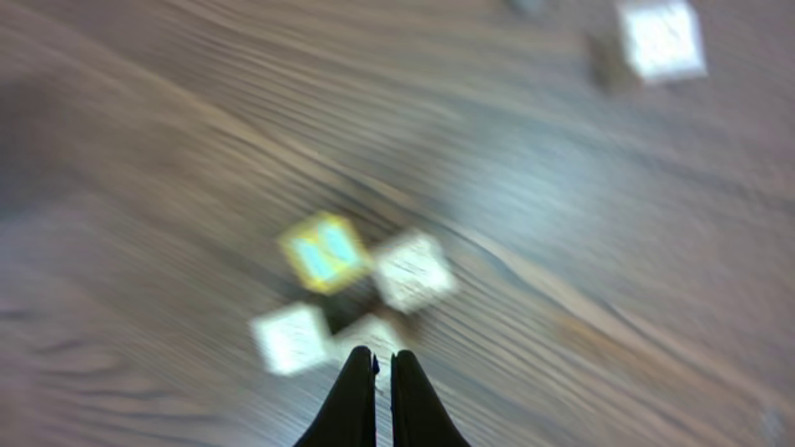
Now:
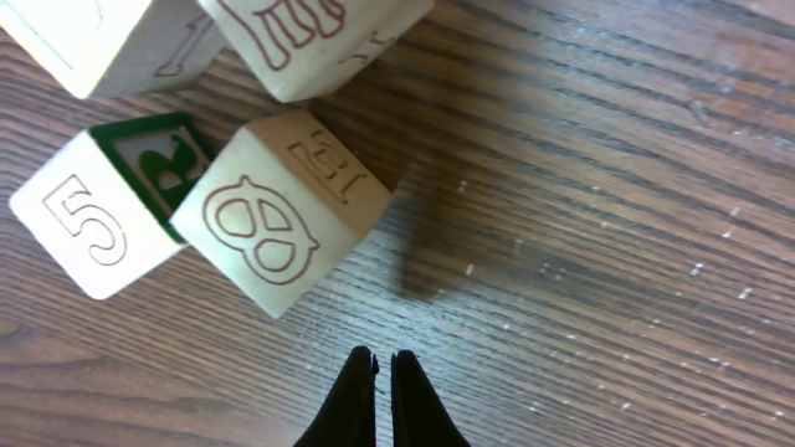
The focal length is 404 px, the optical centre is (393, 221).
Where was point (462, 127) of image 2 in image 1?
[451, 322]
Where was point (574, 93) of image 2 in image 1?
[496, 318]
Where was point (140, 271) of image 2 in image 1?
[308, 365]
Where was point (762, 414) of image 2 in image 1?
out of view
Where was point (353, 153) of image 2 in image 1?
[401, 324]
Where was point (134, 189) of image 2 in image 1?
[321, 330]
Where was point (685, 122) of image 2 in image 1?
[536, 337]
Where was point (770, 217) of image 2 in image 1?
[568, 381]
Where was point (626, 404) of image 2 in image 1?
out of view
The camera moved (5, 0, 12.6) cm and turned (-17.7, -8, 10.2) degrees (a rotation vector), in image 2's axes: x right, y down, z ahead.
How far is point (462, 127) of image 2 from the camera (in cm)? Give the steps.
Same point in image 1: (451, 322)
Lens distortion: small
With the camera's turn undone = (451, 322) rotated by (17.7, 8, -10.2) degrees = (514, 180)
Parallax in y = 180 - 127 = 53 px
Pixels from centre = 180 - 221 = -41 px
Depth = (focal length * move down - pixels from centre * move ahead) / parallax = (404 * 0 - (-41) * 12.6) / 53 = (0 - (-516.6)) / 53 = 516.6 / 53 = 9.7 cm
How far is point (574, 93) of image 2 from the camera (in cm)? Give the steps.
Same point in image 1: (496, 318)
Lens distortion: small
With the camera's turn undone = (496, 318) rotated by (17.7, 8, -10.2) degrees = (561, 168)
Parallax in y = 168 - 93 = 75 px
Pixels from centre = 168 - 221 = -53 px
Depth = (focal length * move down - pixels from centre * move ahead) / parallax = (404 * 0 - (-53) * 12.6) / 75 = (0 - (-667.8)) / 75 = 667.8 / 75 = 8.9 cm
